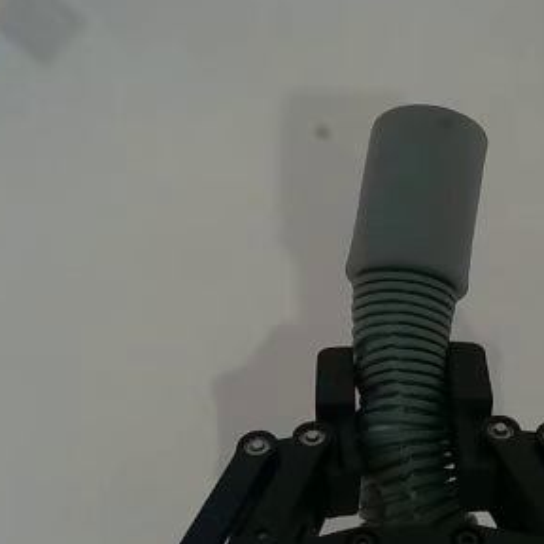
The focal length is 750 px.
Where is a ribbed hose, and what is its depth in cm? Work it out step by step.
Pixel: (403, 308)
Edges: (362, 397), (447, 397)
Span in the image = 447 - 362 = 85 px
Actual span ≈ 1.8 cm
Depth = focal length · actual span / span in the image = 750 · 1.8 / 85 = 15.9 cm
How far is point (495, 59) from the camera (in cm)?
32.8
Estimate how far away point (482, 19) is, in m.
0.33
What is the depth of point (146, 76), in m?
0.29
